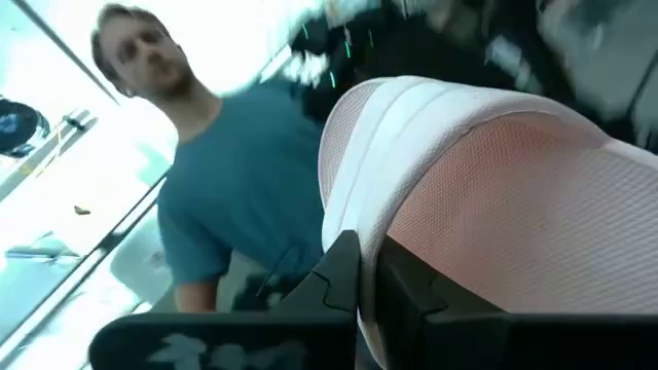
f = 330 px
1. Of pixel column 355, row 273 and the pale pink slide @ column 483, row 185, is the latter farther from the camera? (yes/no)
yes
2. Give me the depth of pixel column 187, row 354. (in metres)
0.035
3. How far do you reckon pixel column 453, row 300 is from the pale pink slide @ column 483, row 185, in metres?
0.094
4. Range to pixel column 619, row 242, in metres?
0.124
5. How far back from the lens is pixel column 453, row 300, in metres?
0.061
6. Depth of pixel column 512, row 278 from the viewer, in metres?
0.142
7. Taking depth into account, what's the distance between pixel column 355, row 273 and pixel column 594, row 257, in metres?
0.112
8. I need to know which of pixel column 594, row 257 and pixel column 242, row 42 is farther from the camera.
pixel column 242, row 42
